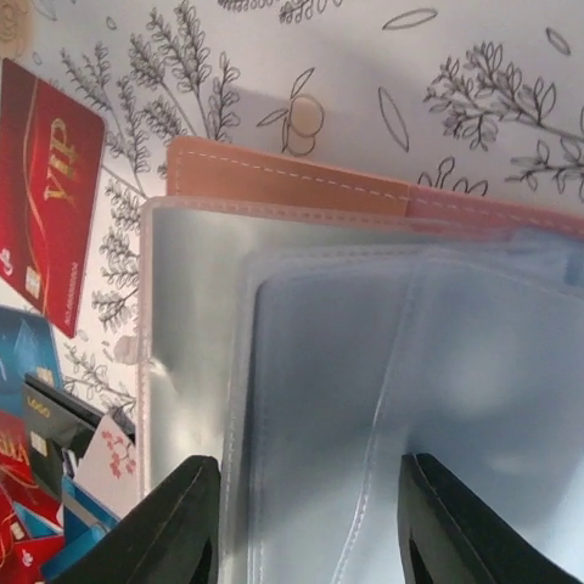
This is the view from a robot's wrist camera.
[request] From the camera's viewpoint, is the gripper to the left of the red VIP card at (51, 128)? Return a boolean.
[reply] false
[request] is the blue VIP card at (15, 341) left of the gripper? Return a boolean.
[reply] true
[request] If the gripper moves 0.2 metres straight forward, do its fingertips undershoot the position level with the blue VIP card at (15, 341)? Return a boolean.
[reply] false
[request] Ignoring horizontal offset, is the red VIP card at (51, 128) down or up from the blue VIP card at (15, 341) in the frame?
[reply] up
[request] Would the fingertips stop short of the red VIP card at (51, 128) with the gripper advancing 0.06 metres? Return a boolean.
[reply] true
